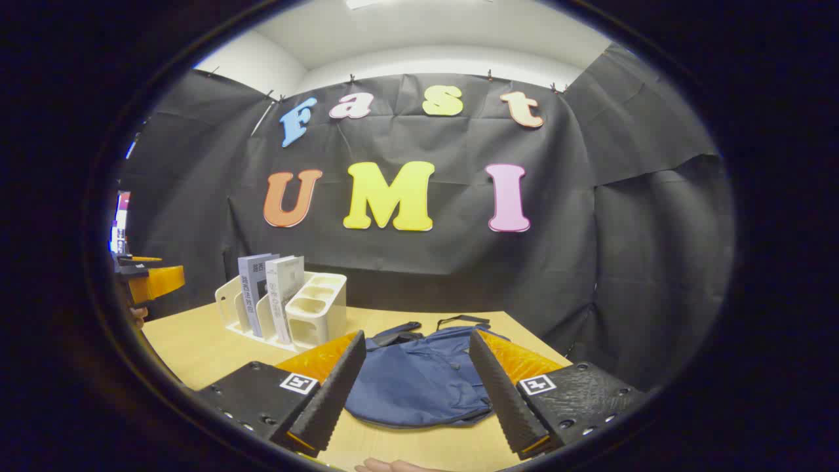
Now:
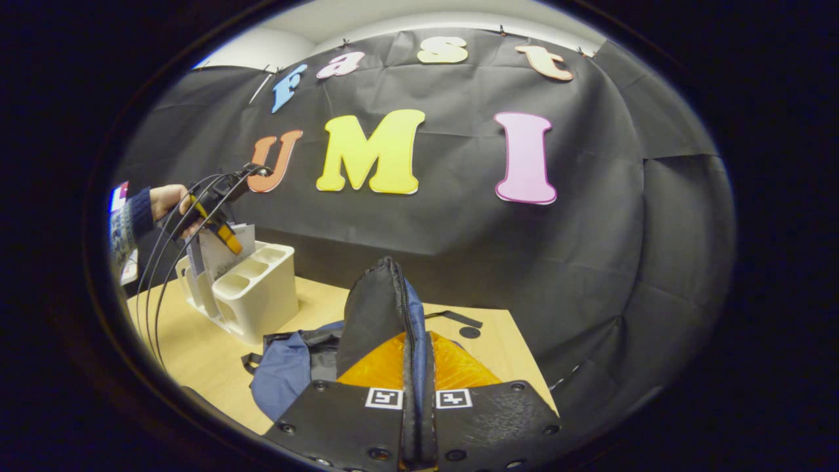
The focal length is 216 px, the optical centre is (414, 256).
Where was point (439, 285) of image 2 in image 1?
[452, 296]
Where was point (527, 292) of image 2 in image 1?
[518, 294]
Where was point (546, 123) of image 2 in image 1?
[522, 170]
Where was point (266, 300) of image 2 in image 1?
[331, 318]
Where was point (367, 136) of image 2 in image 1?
[388, 183]
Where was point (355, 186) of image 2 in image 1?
[380, 225]
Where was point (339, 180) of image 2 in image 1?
[366, 219]
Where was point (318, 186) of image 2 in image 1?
[346, 224]
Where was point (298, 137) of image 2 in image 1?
[318, 177]
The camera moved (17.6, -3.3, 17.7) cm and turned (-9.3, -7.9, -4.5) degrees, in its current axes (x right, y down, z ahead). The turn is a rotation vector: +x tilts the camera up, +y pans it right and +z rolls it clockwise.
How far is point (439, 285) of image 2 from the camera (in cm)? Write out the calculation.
In image 1: (452, 296)
Lens distortion: small
Corrected for the turn = (452, 296) rotated by (9.3, 7.9, 4.5) degrees = (481, 265)
Disparity in x = 481 - 439 = 42 px
Pixels from centre = 481 - 414 = 67 px
Depth = (focal length · move right - pixels from centre · move ahead) / disparity = (216 · 17.6 - 67 · 17.7) / 42 = (3801.6 - 1185.9) / 42 = 2615.7 / 42 = 62.3 cm
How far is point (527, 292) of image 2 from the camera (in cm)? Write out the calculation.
In image 1: (518, 294)
Lens distortion: too large to triangulate
Depth by eye ≈ 54.8 cm
